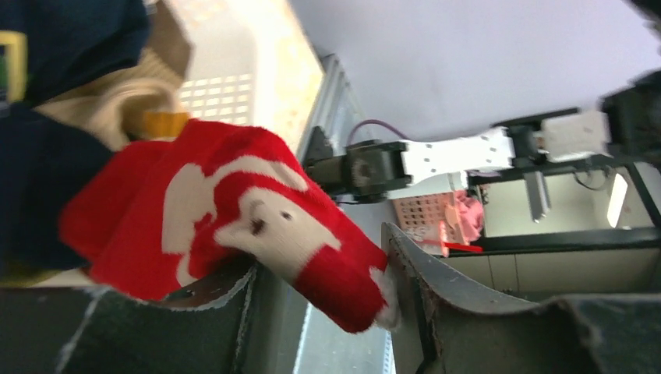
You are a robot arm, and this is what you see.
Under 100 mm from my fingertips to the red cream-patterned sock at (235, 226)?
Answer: Yep.
